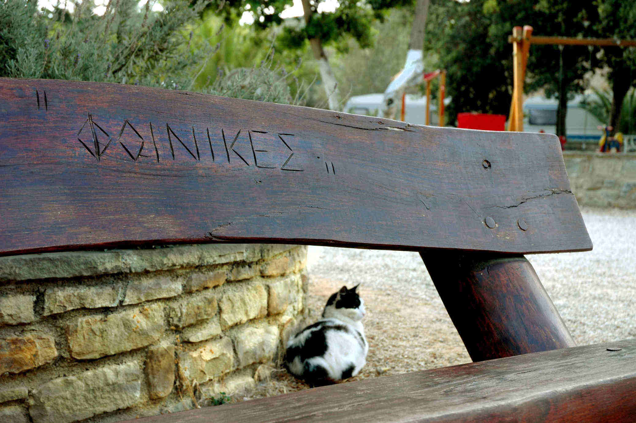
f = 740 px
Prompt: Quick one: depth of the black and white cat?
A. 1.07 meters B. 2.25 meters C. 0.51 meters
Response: B.

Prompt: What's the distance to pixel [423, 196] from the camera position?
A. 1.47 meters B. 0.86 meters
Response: A.

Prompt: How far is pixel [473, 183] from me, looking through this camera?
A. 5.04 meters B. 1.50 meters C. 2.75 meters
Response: B.

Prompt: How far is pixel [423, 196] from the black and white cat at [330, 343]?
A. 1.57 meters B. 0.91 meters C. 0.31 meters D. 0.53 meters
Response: B.

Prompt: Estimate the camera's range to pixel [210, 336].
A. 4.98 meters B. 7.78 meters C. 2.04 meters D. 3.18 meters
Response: C.

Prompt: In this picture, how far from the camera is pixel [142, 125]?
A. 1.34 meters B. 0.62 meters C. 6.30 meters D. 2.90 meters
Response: A.

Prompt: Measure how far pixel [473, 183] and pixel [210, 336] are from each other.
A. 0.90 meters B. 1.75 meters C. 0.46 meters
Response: A.

